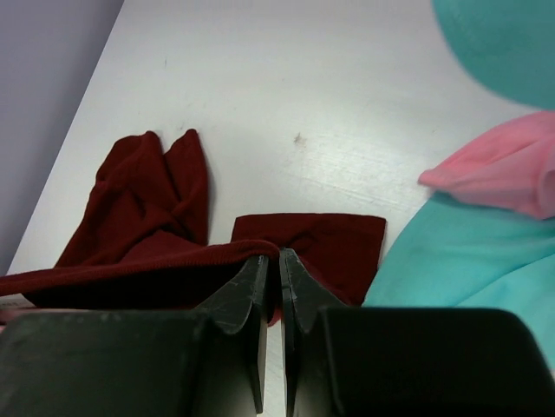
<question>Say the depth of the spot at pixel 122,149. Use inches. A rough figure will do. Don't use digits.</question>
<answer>twenty inches</answer>
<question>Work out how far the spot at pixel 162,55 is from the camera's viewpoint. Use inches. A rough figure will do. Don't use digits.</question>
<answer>twenty-two inches</answer>
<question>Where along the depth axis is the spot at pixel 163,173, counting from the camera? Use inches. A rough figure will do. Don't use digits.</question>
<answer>eighteen inches</answer>
